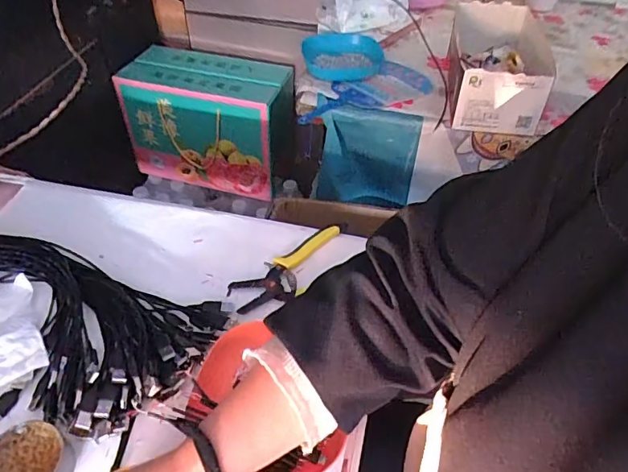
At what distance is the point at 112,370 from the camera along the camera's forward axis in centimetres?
42.8

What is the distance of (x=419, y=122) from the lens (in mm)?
737

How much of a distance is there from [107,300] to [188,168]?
0.590m

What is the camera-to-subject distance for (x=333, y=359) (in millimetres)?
315

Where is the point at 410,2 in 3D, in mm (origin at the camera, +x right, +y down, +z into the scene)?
(185, -447, 922)

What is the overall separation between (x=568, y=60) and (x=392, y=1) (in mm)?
334

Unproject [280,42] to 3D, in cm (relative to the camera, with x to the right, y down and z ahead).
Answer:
(-6.7, -38.4, 95.5)

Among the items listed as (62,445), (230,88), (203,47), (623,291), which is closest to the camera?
(623,291)

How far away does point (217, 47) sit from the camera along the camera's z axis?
102.4cm

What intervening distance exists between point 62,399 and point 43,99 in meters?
0.607

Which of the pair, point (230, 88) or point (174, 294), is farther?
point (230, 88)

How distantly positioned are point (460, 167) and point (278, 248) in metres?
0.348

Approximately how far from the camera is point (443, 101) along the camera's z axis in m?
0.753

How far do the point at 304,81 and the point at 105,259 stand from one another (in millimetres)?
421

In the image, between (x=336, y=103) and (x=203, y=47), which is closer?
(x=336, y=103)

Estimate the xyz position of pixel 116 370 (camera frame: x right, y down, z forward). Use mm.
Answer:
(-174, 119, 427)

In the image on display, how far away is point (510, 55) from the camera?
2.439 feet

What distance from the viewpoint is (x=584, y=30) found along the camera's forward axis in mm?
971

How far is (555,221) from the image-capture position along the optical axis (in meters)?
0.240

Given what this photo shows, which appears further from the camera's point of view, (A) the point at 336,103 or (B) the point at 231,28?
(B) the point at 231,28

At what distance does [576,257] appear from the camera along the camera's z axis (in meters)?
0.223

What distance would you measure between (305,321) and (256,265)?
9.59 inches

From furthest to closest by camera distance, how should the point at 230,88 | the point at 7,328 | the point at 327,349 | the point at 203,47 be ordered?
1. the point at 203,47
2. the point at 230,88
3. the point at 7,328
4. the point at 327,349
